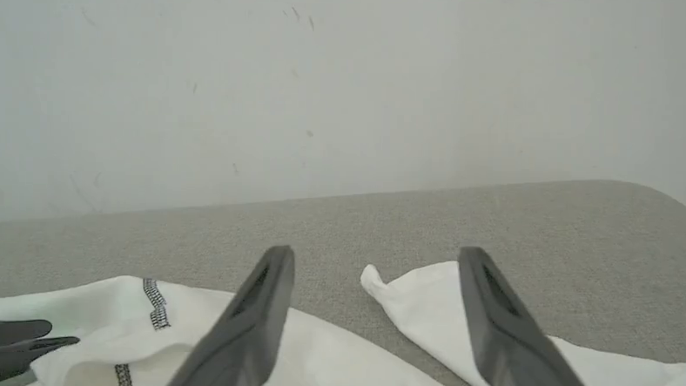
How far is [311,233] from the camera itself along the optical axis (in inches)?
17.22

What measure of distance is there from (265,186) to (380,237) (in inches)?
13.61

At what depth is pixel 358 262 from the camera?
37.3 cm

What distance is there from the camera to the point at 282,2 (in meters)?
0.58

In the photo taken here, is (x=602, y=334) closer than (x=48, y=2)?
Yes

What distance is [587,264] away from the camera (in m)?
0.35

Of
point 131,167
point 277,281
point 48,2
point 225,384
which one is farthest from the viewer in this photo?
point 131,167

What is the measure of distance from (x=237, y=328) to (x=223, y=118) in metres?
0.62

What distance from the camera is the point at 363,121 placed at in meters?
0.65

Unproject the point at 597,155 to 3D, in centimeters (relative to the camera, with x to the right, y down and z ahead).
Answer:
(39.8, -5.9, 64.7)

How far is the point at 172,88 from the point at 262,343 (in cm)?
63.6

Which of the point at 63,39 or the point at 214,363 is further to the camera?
the point at 63,39

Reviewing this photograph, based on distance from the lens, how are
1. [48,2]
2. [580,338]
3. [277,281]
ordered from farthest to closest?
1. [48,2]
2. [580,338]
3. [277,281]

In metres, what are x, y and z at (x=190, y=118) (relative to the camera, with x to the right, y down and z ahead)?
(-0.229, -0.110, 0.671)

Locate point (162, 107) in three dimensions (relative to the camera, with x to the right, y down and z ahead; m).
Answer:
(-0.268, -0.126, 0.666)

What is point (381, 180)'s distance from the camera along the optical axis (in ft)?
2.28

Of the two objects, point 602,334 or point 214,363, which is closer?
point 214,363

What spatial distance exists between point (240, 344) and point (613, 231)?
1.375ft

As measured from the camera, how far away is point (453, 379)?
25.5cm

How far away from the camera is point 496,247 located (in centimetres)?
37.8

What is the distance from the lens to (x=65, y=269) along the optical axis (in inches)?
16.45

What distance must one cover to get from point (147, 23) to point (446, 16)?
1.330 feet

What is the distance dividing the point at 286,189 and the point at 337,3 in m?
0.29
